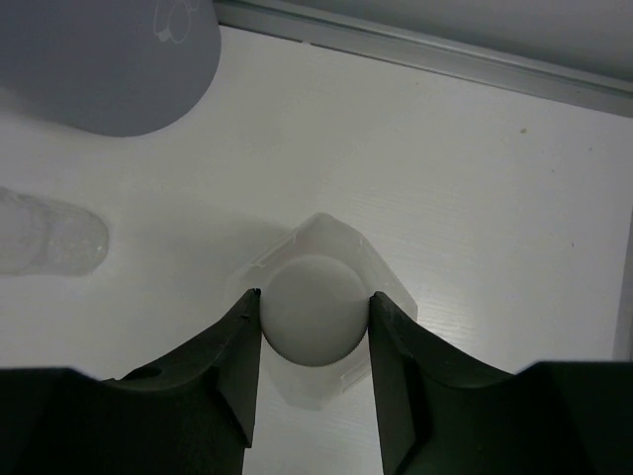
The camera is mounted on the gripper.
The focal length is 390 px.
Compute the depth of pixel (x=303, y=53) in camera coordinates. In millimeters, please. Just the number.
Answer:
400
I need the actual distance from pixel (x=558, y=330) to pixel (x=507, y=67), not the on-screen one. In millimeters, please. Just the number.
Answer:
273
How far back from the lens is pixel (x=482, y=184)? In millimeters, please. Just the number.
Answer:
384
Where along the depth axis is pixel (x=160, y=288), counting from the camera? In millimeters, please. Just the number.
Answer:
367
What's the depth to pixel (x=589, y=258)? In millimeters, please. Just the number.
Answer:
376
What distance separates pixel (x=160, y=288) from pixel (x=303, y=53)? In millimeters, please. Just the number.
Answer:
275
